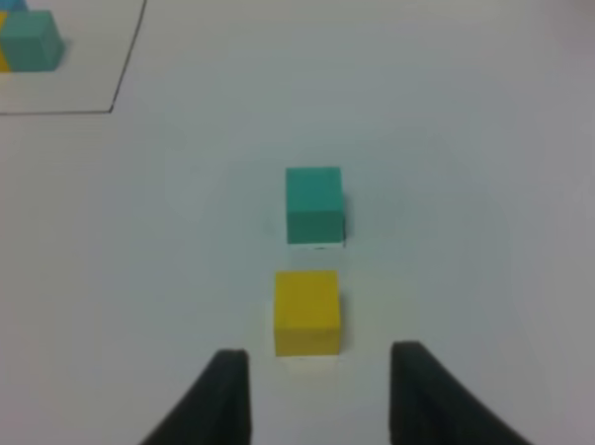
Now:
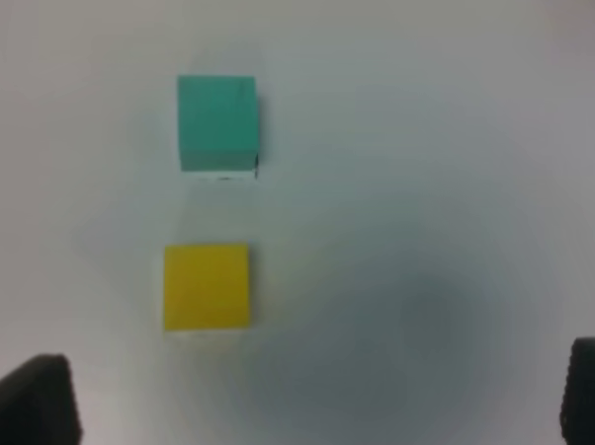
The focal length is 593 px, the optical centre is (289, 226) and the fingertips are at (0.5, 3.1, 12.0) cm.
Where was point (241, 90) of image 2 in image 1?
[330, 175]
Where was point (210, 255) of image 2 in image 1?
[308, 276]
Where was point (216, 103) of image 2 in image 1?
[313, 183]
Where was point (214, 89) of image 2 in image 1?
[311, 175]
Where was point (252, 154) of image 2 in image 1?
[339, 218]
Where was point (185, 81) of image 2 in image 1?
[291, 172]
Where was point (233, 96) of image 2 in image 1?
[325, 179]
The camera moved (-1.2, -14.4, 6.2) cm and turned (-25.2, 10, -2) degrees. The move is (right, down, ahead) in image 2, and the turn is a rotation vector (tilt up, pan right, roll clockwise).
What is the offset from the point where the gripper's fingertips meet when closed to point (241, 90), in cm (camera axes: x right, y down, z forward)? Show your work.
In image 1: (330, 175)
Lens distortion: small
Corrected for the turn = (330, 175) rotated by (25.2, -10, 2) degrees = (230, -119)
Disparity in y = -119 - 90 = -209 px
Pixels from centre = -119 - 226 = -345 px
Depth = (focal length * move down - pixels from centre * move ahead) / disparity = (593 * (-14.4) - (-345) * 6.2) / (-209) = (-8539.2 - (-2139)) / (-209) = -6400.2 / (-209) = 30.6 cm
Right of the camera = (x - centre x) * depth / focal length = (241 - 289) * 30.6 / 593 = -2.5 cm
Down from the camera = (y - centre y) * depth / focal length = (90 - 226) * 30.6 / 593 = -7.0 cm
From the fingertips = (right, down, depth) - fingertips = (-2.5, -7.0, 30.6) - (0.5, 3.1, 12.0) = (-3.0, -10.1, 18.6) cm
Between the fingers? no
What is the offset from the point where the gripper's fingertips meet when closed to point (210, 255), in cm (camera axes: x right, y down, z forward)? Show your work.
In image 1: (308, 276)
Lens distortion: small
Corrected for the turn = (308, 276) rotated by (25.2, -10, 2) degrees = (203, 3)
Disparity in y = 3 - 255 = -252 px
Pixels from centre = 3 - 226 = -223 px
Depth = (focal length * move down - pixels from centre * move ahead) / disparity = (593 * (-14.4) - (-223) * 6.2) / (-252) = (-8539.2 - (-1382.6)) / (-252) = -7156.6 / (-252) = 28.4 cm
Right of the camera = (x - centre x) * depth / focal length = (210 - 289) * 28.4 / 593 = -3.8 cm
Down from the camera = (y - centre y) * depth / focal length = (255 - 226) * 28.4 / 593 = 1.4 cm
From the fingertips = (right, down, depth) - fingertips = (-3.8, 1.4, 28.4) - (0.5, 3.1, 12.0) = (-4.3, -1.7, 16.4) cm
Between the fingers? no
